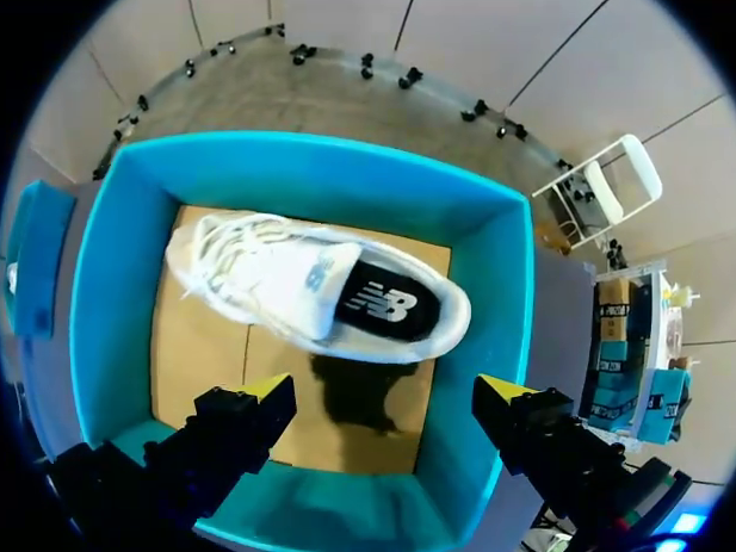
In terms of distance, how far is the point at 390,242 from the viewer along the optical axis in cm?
27.7

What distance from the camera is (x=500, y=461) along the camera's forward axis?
12.3cm

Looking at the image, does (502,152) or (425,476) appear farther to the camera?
(502,152)

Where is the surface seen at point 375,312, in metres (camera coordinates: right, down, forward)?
(0.006, 0.033, 0.222)

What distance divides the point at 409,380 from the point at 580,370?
1.059ft

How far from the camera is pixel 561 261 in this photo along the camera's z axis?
319 mm

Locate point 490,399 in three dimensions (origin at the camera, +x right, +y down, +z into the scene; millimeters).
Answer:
(51, 52, 87)

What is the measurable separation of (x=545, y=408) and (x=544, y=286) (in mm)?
320

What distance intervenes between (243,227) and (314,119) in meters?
1.32

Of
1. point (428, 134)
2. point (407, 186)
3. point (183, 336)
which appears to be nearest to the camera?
point (407, 186)

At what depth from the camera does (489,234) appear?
20.4cm

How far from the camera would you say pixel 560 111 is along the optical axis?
992 mm

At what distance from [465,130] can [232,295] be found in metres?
1.64

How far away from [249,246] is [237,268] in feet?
0.06

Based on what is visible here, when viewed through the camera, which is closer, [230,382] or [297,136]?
[297,136]

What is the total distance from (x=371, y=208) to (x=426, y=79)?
1.72m

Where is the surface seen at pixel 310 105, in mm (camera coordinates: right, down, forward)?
(-350, -996, 1196)

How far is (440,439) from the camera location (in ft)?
0.67

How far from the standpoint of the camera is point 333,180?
18.5 centimetres

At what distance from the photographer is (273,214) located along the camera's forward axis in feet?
0.86

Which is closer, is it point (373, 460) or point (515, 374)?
point (515, 374)

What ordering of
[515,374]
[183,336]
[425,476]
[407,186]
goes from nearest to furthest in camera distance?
[515,374]
[407,186]
[425,476]
[183,336]

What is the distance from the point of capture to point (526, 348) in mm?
137
